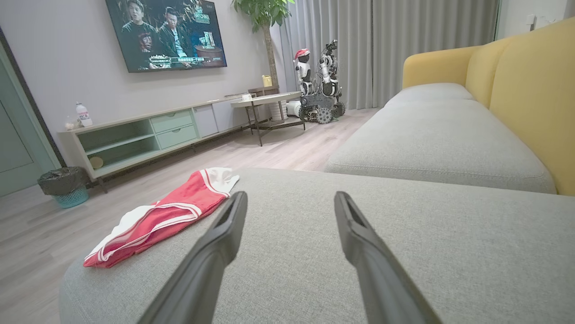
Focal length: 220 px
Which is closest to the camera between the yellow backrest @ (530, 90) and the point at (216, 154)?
yellow backrest @ (530, 90)
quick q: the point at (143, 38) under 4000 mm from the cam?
Yes.
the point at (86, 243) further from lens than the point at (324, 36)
No.
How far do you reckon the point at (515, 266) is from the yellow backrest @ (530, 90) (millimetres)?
828
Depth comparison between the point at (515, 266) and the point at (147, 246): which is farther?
point at (147, 246)
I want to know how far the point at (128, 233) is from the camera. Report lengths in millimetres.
375
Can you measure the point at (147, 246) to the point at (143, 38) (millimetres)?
2430
